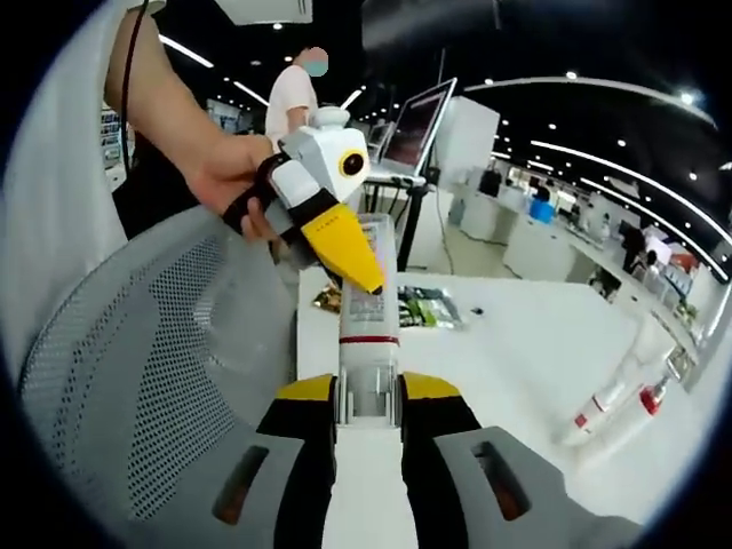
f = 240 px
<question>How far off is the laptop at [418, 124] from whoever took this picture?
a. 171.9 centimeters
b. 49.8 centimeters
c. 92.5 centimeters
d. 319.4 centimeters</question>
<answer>b</answer>
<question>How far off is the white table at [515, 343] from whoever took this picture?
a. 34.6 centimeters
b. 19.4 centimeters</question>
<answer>a</answer>
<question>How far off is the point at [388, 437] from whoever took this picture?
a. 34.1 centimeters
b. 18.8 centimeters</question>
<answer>b</answer>
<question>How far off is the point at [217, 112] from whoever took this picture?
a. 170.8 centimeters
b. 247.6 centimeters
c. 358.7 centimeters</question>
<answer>c</answer>
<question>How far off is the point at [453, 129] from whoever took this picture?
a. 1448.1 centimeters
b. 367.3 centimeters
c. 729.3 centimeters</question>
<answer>b</answer>
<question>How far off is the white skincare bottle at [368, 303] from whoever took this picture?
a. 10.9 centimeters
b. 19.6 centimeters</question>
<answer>a</answer>
